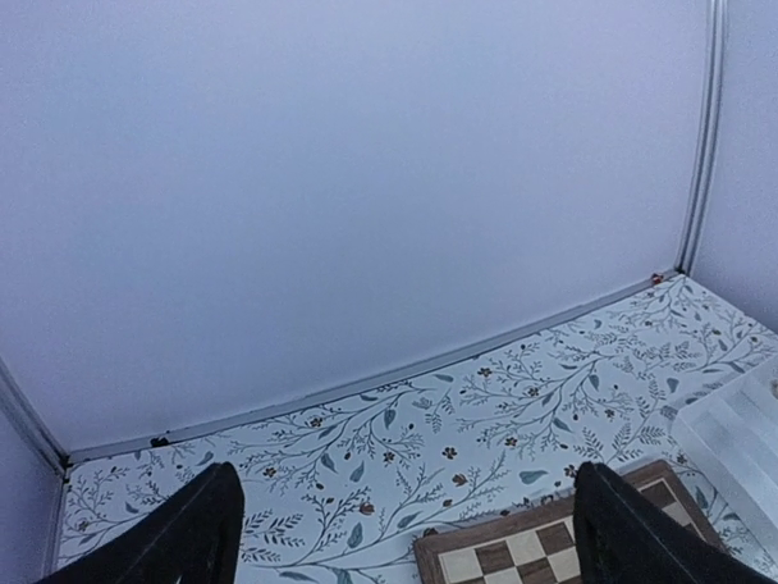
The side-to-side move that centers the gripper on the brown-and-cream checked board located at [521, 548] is 10.6 centimetres to the right.
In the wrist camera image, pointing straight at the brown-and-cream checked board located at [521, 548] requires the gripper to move down.
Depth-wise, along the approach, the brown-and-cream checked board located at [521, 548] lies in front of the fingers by 13.3 centimetres.
